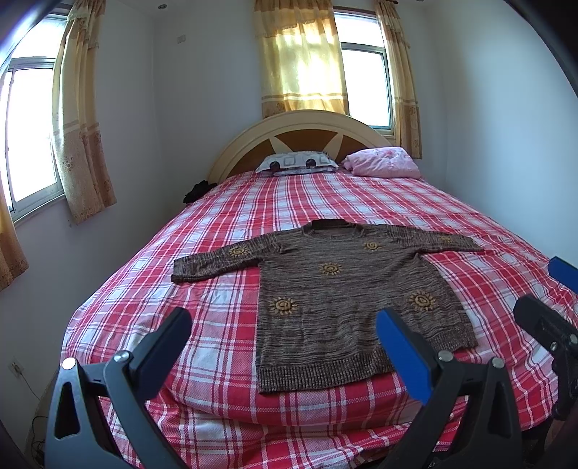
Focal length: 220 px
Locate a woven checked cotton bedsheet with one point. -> <223, 317>
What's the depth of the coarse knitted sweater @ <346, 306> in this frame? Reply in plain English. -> The camera is separated from the coarse knitted sweater @ <346, 306> by 0.38 m.
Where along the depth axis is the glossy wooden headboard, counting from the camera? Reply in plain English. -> The range from the camera to the glossy wooden headboard is 1.75 m.
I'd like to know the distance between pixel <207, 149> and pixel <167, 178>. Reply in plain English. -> Straight-line distance, pixel <207, 149> to pixel <167, 178>: 0.54 m.
